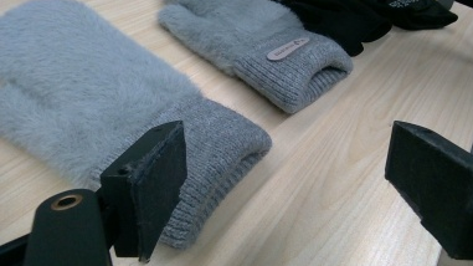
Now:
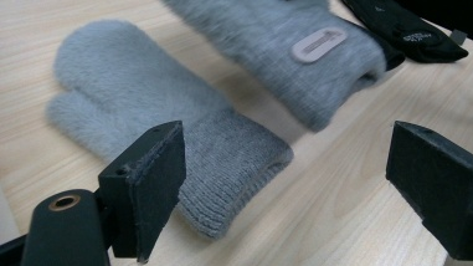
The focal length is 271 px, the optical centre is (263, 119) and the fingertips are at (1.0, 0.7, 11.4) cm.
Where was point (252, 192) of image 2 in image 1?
[226, 188]
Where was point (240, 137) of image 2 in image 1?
[207, 126]
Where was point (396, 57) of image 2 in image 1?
[382, 26]
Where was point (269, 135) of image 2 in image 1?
[241, 122]
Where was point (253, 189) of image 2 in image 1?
[227, 185]
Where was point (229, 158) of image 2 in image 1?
[194, 153]
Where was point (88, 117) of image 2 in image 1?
[26, 115]
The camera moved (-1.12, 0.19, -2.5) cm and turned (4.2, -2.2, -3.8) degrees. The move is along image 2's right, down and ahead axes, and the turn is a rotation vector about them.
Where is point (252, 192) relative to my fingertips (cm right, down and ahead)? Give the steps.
In image 1: (226, 188)
Lens distortion: small
With the camera's turn undone = (226, 188) rotated by (-4.2, 2.2, 3.8) degrees = (231, 207)
Shift in x = 231 − 252 = -21 px
Pixels from centre = 231 − 263 = -32 px
Depth = (focal length × move right − pixels from centre × move ahead) / shift = (271 × (-1.12) − (-32) × (-2.5)) / (-21) = (-303.52 − 80) / (-21) = -383.52 / (-21) = 18.3 cm
Right of the camera = (x − centre x) × depth / focal length = (252 − 263) × 18.3 / 271 = -0.7 cm
Down from the camera = (y − centre y) × depth / focal length = (192 − 119) × 18.3 / 271 = 4.9 cm
From the fingertips = (right, down, depth) − fingertips = (-0.7, 4.9, 18.3) − (1.0, 0.7, 11.4) = (-1.7, 4.2, 6.9) cm
Is that point where the fingertips would close? no
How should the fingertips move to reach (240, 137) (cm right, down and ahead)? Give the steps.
In image 1: (207, 126)
Lens distortion: small
With the camera's turn undone = (207, 126) rotated by (-4.2, 2.2, 3.8) degrees = (217, 142)
Shift in x = 217 − 240 = -23 px
Pixels from centre = 217 − 263 = -46 px
Depth = (focal length × move right − pixels from centre × move ahead) / shift = (271 × (-1.12) − (-46) × (-2.5)) / (-23) = (-303.52 − 115) / (-23) = -418.52 / (-23) = 18.2 cm
Right of the camera = (x − centre x) × depth / focal length = (240 − 263) × 18.2 / 271 = -1.5 cm
Down from the camera = (y − centre y) × depth / focal length = (137 − 119) × 18.2 / 271 = 1.2 cm
From the fingertips = (right, down, depth) − fingertips = (-1.5, 1.2, 18.2) − (1.0, 0.7, 11.4) = (-2.5, 0.5, 6.8) cm
Is that point where the fingertips would close? no
